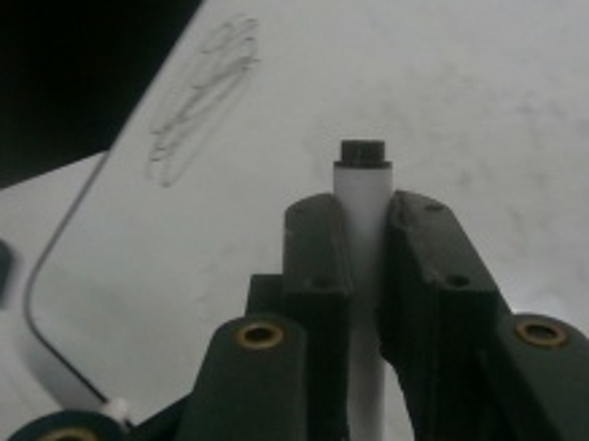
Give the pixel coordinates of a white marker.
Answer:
[361,278]

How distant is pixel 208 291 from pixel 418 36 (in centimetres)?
15.5

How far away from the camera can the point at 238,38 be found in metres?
0.33

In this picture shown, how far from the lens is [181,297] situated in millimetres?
283

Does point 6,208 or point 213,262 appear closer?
point 213,262

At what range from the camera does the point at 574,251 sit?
202 mm

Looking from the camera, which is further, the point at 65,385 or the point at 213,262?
the point at 65,385

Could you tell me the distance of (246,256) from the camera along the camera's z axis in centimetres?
27.2

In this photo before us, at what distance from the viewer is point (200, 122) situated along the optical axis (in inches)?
12.69

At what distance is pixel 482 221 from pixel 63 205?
381 mm

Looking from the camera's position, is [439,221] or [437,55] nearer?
[439,221]

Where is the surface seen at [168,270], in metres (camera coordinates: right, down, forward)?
(-0.063, 0.025, 0.294)

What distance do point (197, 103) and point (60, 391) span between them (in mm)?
176

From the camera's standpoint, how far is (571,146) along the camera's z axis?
21.6 centimetres

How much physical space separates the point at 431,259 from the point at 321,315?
1.8cm

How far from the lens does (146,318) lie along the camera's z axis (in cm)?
28.9

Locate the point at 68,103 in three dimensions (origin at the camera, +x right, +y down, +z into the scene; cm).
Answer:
(-21.6, -11.2, 56.4)

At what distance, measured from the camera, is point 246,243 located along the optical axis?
0.28 m
